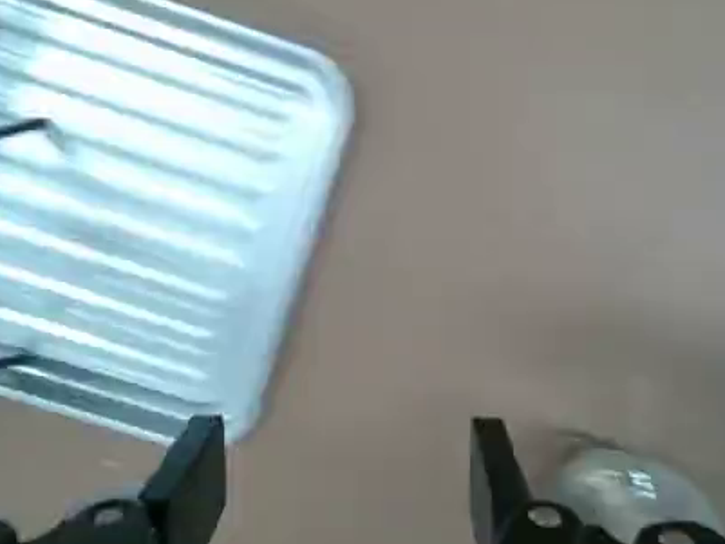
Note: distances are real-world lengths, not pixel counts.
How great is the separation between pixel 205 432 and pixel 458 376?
22.8 cm

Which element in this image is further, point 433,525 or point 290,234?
point 433,525

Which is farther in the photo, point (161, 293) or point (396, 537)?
point (396, 537)

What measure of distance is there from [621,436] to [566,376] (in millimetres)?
43

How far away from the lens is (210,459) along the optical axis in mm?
140

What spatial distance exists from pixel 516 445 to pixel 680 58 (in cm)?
20.8

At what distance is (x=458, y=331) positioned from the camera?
1.145 feet

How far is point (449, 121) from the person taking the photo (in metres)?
0.33

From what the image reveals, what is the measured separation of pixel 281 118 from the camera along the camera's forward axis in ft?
1.08

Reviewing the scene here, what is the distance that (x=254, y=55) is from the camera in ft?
1.06

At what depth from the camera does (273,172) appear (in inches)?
13.13

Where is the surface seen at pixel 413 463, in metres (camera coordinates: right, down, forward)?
(0.026, 0.096, 0.360)

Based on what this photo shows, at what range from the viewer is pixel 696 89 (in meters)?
0.33

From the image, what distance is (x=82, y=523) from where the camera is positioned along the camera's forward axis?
0.11 metres

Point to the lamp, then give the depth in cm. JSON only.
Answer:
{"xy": [619, 481], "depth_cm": 34.7}

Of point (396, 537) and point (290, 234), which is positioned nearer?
point (290, 234)

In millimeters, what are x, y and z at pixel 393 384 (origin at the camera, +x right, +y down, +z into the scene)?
(16, 55, 353)

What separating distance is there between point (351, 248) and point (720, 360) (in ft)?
0.64
